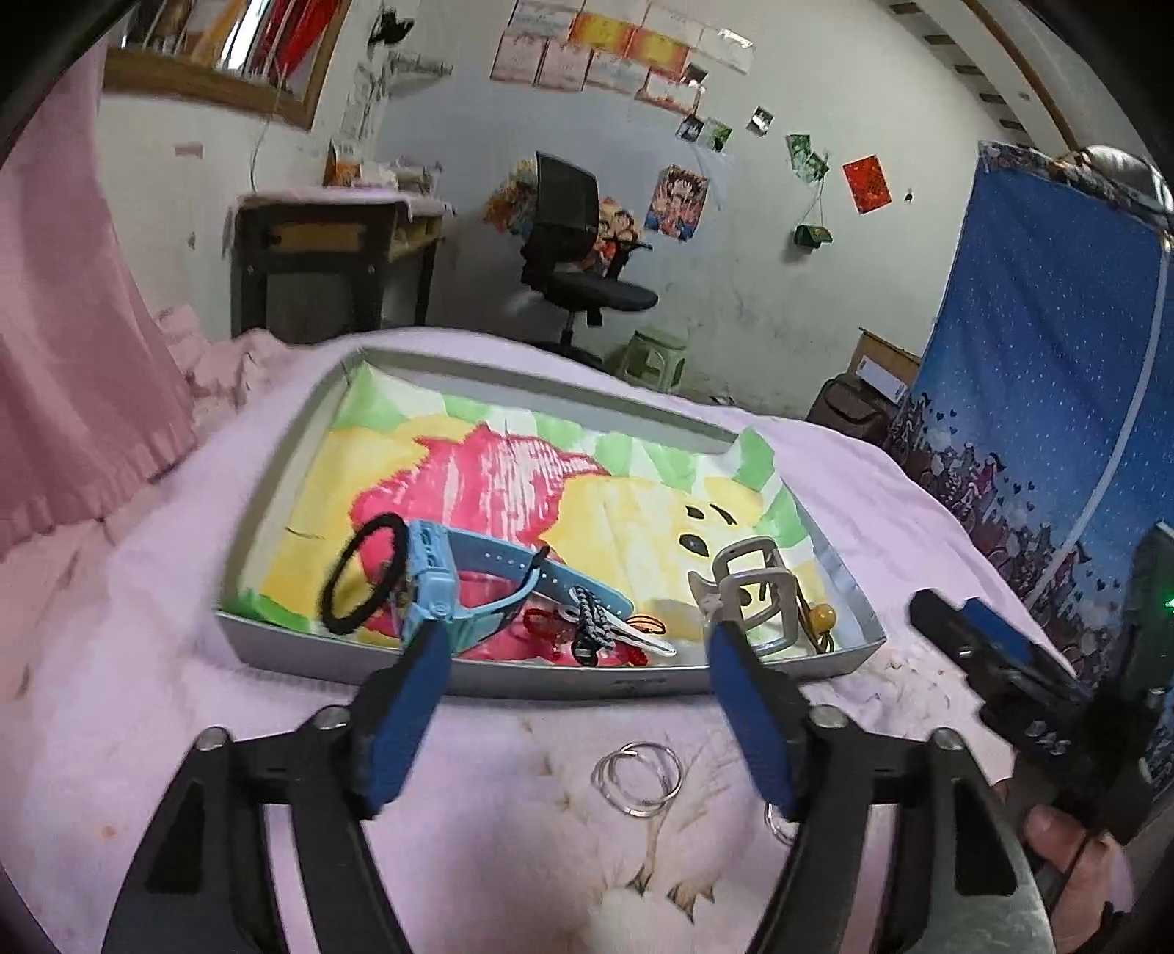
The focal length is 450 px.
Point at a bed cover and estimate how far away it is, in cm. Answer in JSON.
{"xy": [499, 849], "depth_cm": 11.1}
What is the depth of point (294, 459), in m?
0.204
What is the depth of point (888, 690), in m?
0.217
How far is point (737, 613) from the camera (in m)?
0.208
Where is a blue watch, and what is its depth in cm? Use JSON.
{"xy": [430, 555], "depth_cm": 16.0}
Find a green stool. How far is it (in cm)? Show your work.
Position in the image: (654, 356)
Endpoints: (624, 350), (683, 368)
Apparent span = √((683 - 624)² + (368 - 350)²) = 62 px
Physical span ≈ 28.7 cm
Distance from the camera = focal length × physical span / apparent span = 450 × 28.7 / 62 = 208.3 cm
